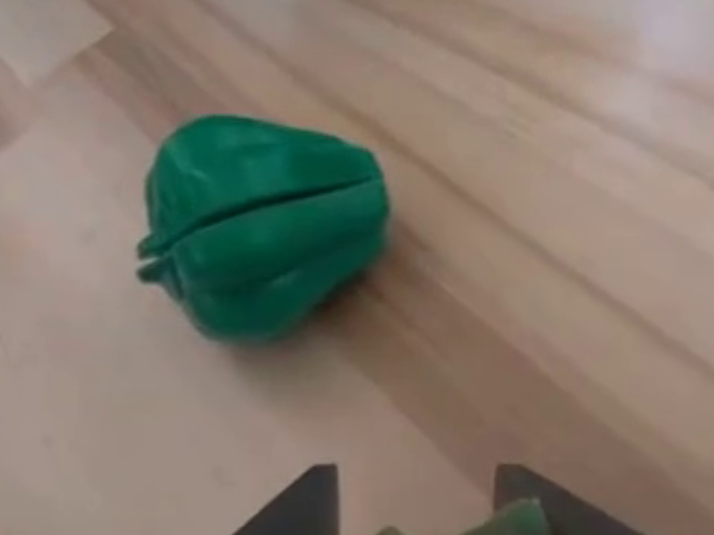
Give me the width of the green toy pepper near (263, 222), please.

5.3 cm

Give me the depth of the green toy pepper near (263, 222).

14.4 cm

